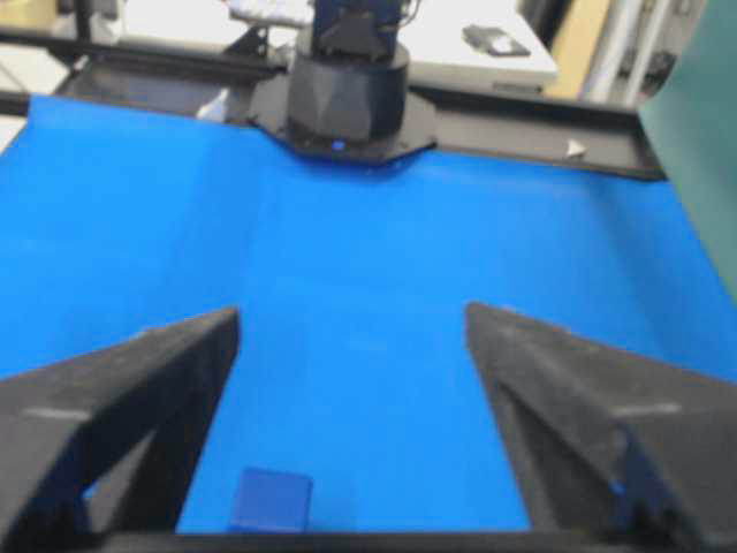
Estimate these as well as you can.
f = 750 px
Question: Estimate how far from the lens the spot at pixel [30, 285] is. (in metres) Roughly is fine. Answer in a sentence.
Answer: The z-distance from the camera to the spot at pixel [30, 285] is 0.55 metres.

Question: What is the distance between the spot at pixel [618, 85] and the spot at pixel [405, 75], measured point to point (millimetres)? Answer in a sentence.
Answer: The segment joining the spot at pixel [618, 85] and the spot at pixel [405, 75] has a length of 2379 millimetres.

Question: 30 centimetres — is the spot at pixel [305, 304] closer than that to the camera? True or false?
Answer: false

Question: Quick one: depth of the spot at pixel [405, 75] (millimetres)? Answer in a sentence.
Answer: The z-distance from the camera to the spot at pixel [405, 75] is 765 millimetres.

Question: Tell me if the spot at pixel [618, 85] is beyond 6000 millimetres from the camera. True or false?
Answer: false

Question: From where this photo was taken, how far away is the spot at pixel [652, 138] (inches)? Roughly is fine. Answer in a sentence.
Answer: The camera is separated from the spot at pixel [652, 138] by 35 inches.

